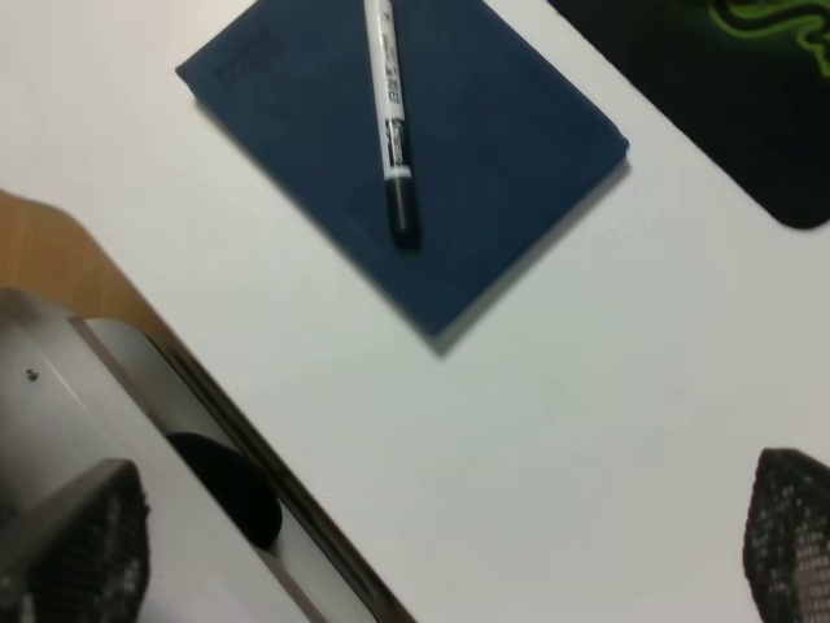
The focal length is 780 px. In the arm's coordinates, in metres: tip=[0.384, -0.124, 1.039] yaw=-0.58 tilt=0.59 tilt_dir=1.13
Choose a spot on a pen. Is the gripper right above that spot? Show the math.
Pen: pixel (405, 223)
Spot straight below the gripper: (474, 481)
Error right in the image: about -0.032 m
Error up in the image: about 0.137 m
Image right, in the arm's axes = (cos(yaw), sin(yaw)) = (cos(-0.58), sin(-0.58)) = (0.836, -0.548)
Image up, in the arm's axes = (-sin(yaw), cos(yaw)) = (0.548, 0.836)
Move = error right * image right + error up * image up = -0.032 * (0.836, -0.548) + 0.137 * (0.548, 0.836) = (0.048, 0.132) m
New position = tip + move = (0.384, -0.124) + (0.048, 0.132) = (0.432, 0.008) m
Length of the move = sqrt(0.048^2 + 0.132^2) = 0.140 m
Lined up (within 0.02 m)? 0.140 >= 0.02, so no
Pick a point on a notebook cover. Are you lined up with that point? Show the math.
Notebook cover: pixel (511, 146)
Spot straight below the gripper: (474, 481)
Error right in the image: about 0.026 m
Error up in the image: about 0.183 m
Image right, in the arm's axes = (cos(yaw), sin(yaw)) = (cos(-0.58), sin(-0.58)) = (0.836, -0.548)
Image up, in the arm's axes = (-sin(yaw), cos(yaw)) = (0.548, 0.836)
Move = error right * image right + error up * image up = 0.026 * (0.836, -0.548) + 0.183 * (0.548, 0.836) = (0.122, 0.139) m
New position = tip + move = (0.384, -0.124) + (0.122, 0.139) = (0.506, 0.015) m
Length of the move = sqrt(0.122^2 + 0.139^2) = 0.185 m
Lined up (within 0.02 m)? 0.185 >= 0.02, so no
